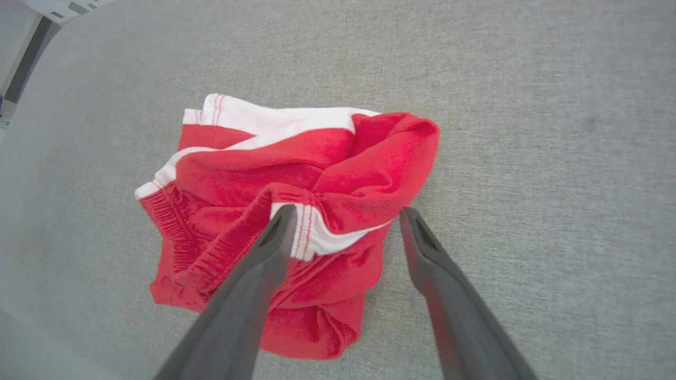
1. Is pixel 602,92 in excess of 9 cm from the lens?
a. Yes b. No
a. Yes
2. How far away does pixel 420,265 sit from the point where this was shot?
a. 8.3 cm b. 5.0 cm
a. 8.3 cm
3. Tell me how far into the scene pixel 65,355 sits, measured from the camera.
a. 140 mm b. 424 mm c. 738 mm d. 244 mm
d. 244 mm
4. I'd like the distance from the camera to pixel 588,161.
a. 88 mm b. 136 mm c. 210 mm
b. 136 mm
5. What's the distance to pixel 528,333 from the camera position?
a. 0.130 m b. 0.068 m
a. 0.130 m
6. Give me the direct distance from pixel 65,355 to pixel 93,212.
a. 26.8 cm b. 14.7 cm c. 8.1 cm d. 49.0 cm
b. 14.7 cm
